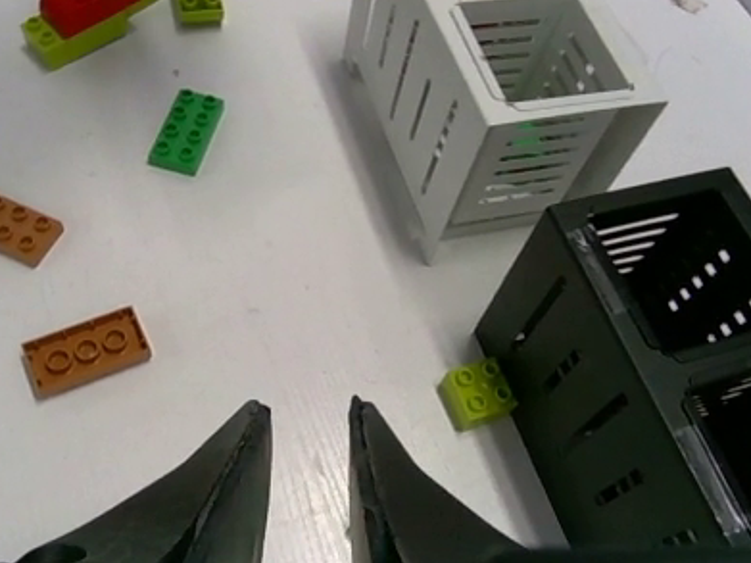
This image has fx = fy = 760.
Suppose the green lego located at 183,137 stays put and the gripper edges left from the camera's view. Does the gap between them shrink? yes
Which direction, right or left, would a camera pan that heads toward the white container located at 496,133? right
